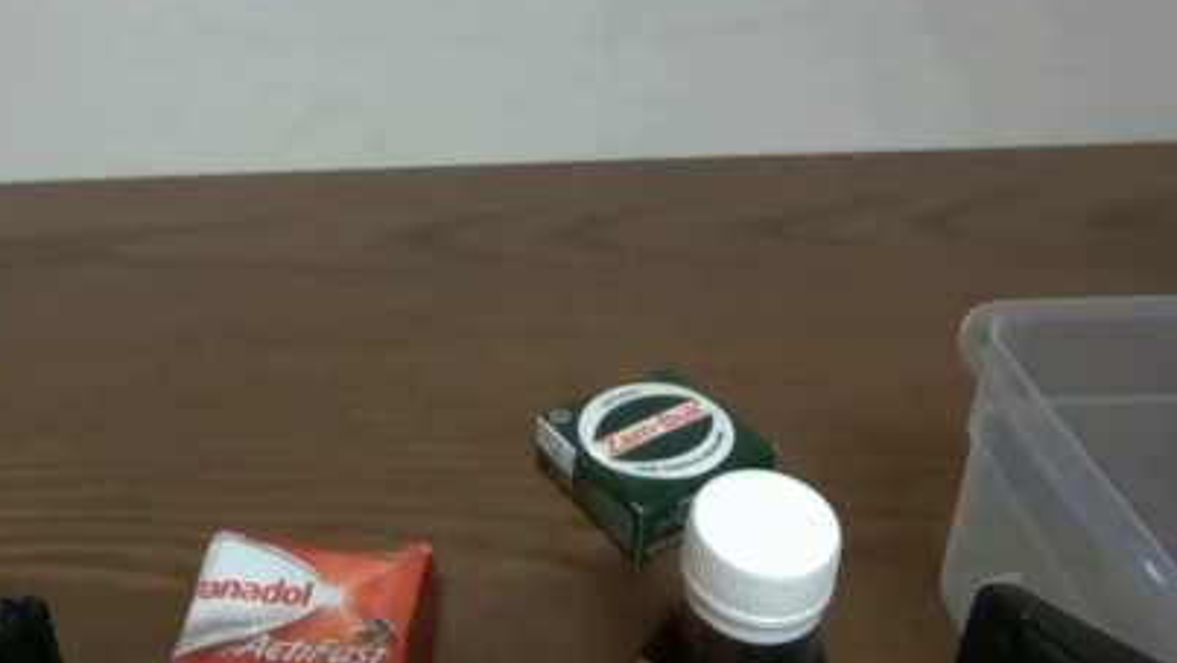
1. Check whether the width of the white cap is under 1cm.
no
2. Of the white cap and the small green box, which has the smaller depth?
The white cap, it seems.
